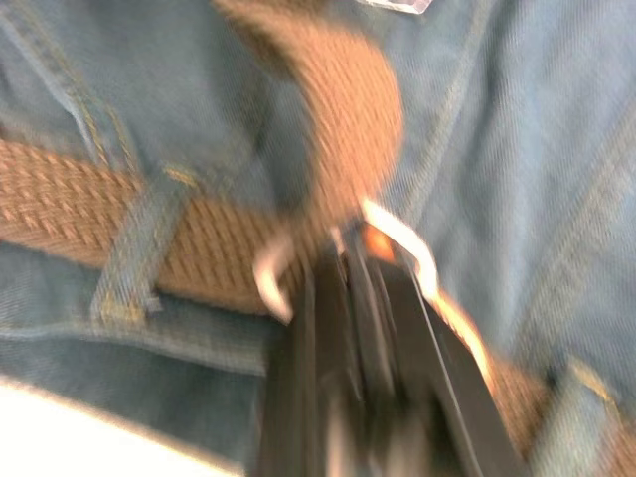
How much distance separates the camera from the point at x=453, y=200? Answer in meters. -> approx. 0.120m
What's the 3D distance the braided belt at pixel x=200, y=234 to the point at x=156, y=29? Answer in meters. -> approx. 0.074m
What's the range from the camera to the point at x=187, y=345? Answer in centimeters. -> approx. 11.1cm
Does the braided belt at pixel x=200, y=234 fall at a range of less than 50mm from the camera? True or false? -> false
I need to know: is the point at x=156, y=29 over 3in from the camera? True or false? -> true
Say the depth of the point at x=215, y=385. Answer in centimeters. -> approx. 11.1cm
